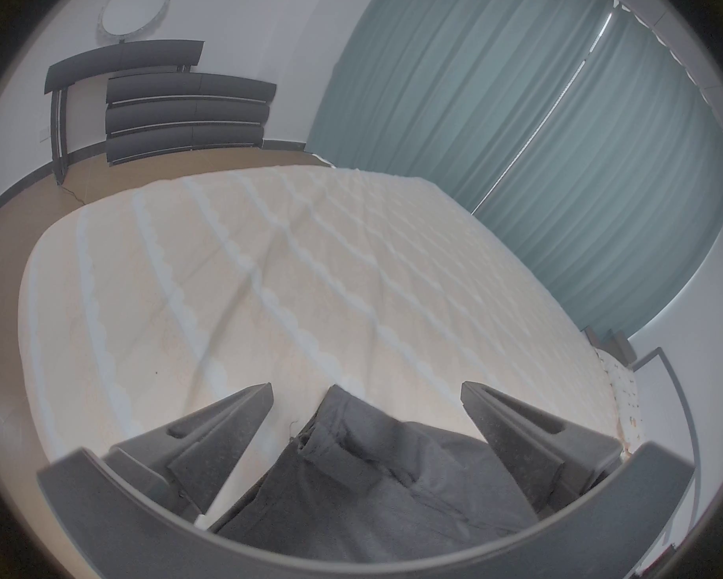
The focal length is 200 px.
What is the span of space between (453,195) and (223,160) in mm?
1637

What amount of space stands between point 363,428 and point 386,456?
27 millimetres

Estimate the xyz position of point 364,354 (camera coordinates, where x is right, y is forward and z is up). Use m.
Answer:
(0.002, 0.193, -0.062)

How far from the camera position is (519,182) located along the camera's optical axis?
40.02 inches

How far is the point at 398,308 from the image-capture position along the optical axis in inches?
10.08

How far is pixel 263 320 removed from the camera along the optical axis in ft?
0.555

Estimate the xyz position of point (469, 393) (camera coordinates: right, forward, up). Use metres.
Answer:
(0.050, 0.083, -0.049)

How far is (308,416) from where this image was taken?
13.7 centimetres

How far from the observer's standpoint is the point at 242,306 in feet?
0.544

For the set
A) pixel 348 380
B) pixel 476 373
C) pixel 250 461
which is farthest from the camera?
pixel 476 373

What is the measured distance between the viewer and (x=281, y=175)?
1.097 feet

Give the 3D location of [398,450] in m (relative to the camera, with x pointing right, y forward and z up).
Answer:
(0.028, 0.130, -0.122)

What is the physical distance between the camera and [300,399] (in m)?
0.143

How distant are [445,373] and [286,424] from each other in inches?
7.10

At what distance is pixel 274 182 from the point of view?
1.016 feet

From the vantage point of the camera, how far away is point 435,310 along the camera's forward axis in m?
0.289

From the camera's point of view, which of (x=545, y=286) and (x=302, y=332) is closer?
(x=302, y=332)

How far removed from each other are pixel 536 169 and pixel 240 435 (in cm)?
164.7

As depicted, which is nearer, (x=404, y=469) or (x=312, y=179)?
(x=404, y=469)

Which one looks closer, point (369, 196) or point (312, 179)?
point (312, 179)

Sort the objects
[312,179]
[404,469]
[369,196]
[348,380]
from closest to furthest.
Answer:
[404,469]
[348,380]
[312,179]
[369,196]

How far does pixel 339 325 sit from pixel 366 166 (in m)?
1.758

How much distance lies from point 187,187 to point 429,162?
1532mm
